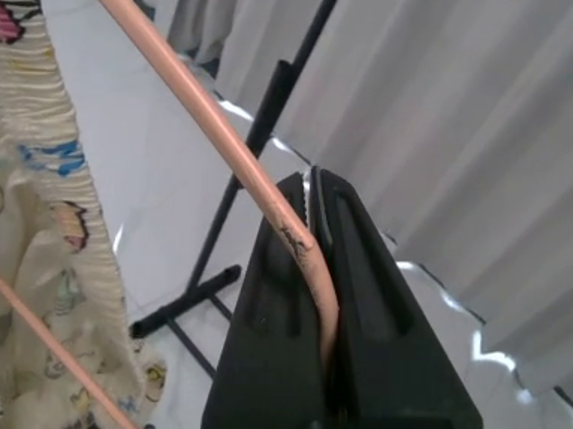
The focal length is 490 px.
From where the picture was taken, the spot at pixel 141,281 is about 1.29 meters away.
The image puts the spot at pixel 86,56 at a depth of 1.79 meters.
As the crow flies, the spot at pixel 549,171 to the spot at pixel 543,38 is 0.35 meters.
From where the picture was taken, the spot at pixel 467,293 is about 1.63 meters away.
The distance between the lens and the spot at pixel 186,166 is 1.62 meters.
